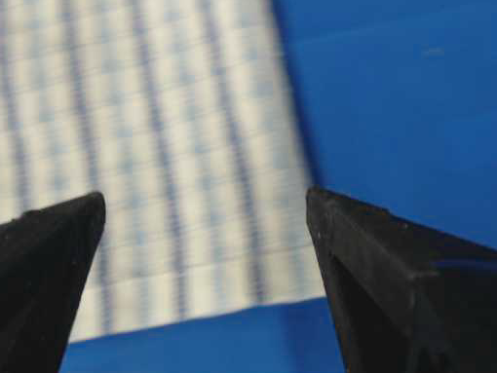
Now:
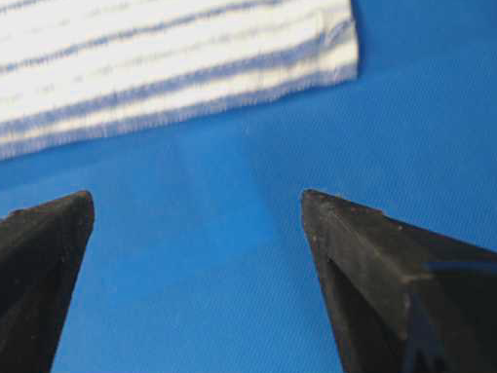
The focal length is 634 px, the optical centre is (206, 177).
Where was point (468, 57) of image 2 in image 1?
out of view
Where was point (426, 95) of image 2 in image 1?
out of view
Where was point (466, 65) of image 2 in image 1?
out of view
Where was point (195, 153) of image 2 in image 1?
out of view
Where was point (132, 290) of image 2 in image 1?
[472, 158]
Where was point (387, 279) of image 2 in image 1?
on the gripper
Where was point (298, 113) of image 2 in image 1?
out of view
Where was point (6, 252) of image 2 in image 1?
on the gripper
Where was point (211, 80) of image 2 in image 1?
out of view
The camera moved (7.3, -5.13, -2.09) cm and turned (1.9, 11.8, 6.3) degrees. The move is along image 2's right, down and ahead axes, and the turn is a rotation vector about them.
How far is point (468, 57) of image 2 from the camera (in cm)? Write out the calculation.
Same point in image 1: out of view, so can't triangulate
Depth by eye ≈ 28.0 cm
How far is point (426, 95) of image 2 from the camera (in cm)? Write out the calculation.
Same point in image 1: out of view, so can't triangulate
Depth by eye ≈ 27.5 cm
